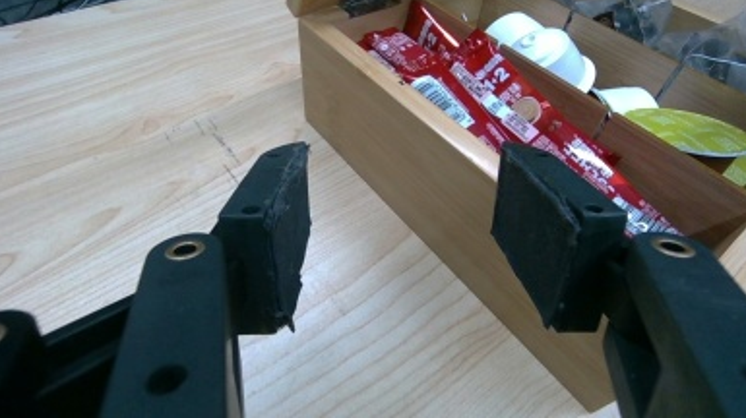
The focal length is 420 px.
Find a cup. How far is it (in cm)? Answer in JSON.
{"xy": [545, 45], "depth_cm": 22.6}
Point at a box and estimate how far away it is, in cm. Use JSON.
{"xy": [429, 167], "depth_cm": 19.4}
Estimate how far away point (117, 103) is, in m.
0.288
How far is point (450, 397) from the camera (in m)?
0.178
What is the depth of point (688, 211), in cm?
18.5
